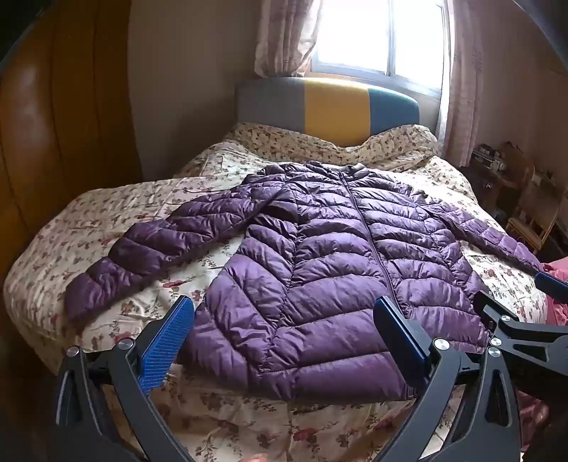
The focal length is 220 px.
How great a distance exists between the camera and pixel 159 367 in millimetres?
68

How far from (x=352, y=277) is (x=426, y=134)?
4.146 ft

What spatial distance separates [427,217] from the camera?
43.0 centimetres

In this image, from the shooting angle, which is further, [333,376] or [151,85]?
[151,85]

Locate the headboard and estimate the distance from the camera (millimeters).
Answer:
(326, 110), 1020 millimeters

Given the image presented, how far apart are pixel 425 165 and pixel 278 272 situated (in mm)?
1199

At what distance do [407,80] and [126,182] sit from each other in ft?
7.48

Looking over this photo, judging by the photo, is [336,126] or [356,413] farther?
[336,126]

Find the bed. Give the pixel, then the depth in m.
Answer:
(106, 213), 0.470 m

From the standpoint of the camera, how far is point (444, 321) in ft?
0.67

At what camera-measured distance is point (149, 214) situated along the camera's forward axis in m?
0.45

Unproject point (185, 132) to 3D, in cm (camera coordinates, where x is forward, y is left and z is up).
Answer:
(136.7, 72.3, 77.8)

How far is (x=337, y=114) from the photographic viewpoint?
102.8cm

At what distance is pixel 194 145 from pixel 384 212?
146.7cm

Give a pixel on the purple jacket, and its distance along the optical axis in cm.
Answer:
(319, 256), 31.9 cm

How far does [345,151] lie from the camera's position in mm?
1023

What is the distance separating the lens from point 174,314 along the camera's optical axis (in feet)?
0.30

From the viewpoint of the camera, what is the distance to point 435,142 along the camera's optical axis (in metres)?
1.00

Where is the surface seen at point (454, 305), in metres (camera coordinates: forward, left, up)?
(0.228, -0.240, -0.095)

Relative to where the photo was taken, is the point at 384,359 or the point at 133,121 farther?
the point at 133,121
